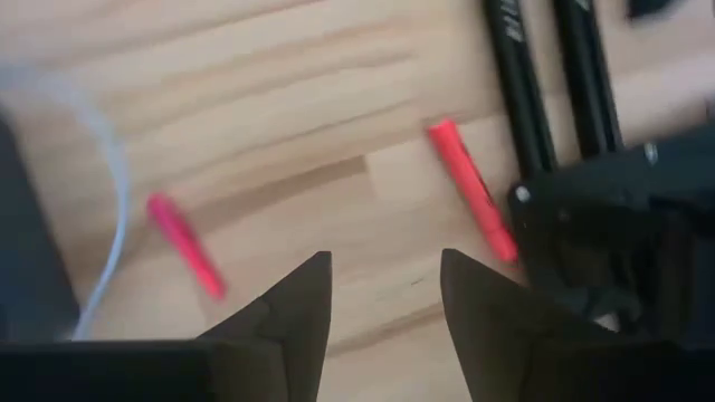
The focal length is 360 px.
How far laterally do the gripper fingers have to travel to be aligned with the red marker located at <472, 191>? -> It's 3.1 in to the right.
how far forward along the gripper's axis is the pink marker located at <186, 245> relative to the finger tips -> 5.5 in along the approach axis.
What is the depth gap between the gripper fingertips and the red marker located at <472, 191>, along the approach direction only? -> Approx. 6.5 in.
